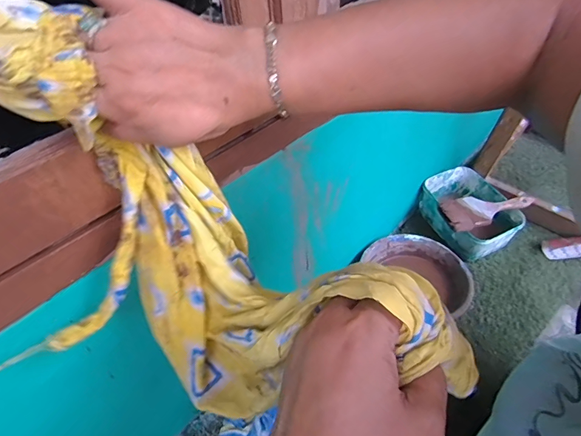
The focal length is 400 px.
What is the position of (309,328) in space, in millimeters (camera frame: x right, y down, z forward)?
(10, 58, 209)

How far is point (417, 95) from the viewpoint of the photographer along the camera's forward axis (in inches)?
10.80

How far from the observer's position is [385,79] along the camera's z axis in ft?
0.868

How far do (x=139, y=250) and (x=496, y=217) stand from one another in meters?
0.811

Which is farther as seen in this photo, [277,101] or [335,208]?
[335,208]

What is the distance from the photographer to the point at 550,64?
251 millimetres

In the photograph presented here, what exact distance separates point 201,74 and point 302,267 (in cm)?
42.5

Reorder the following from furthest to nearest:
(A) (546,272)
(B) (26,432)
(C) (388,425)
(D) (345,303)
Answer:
1. (A) (546,272)
2. (B) (26,432)
3. (D) (345,303)
4. (C) (388,425)

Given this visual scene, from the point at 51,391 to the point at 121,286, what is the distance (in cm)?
28.5

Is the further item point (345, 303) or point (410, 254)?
point (410, 254)

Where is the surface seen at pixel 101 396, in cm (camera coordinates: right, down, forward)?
(-26.6, 25.0, 55.5)

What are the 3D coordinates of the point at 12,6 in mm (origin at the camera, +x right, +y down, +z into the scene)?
(-161, -123, 229)

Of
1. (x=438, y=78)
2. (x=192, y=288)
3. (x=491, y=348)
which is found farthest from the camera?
(x=491, y=348)

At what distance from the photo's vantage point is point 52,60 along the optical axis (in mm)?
231

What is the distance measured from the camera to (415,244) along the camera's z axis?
82.1 centimetres

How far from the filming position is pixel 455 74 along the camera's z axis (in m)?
0.260

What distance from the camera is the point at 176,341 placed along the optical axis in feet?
1.164

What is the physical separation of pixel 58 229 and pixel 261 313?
0.176 m

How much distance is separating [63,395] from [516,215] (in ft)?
2.890

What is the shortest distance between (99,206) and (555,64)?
0.349 m

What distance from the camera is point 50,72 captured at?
0.234 m

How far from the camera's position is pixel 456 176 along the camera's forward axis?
952mm

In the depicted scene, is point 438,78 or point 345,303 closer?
point 345,303
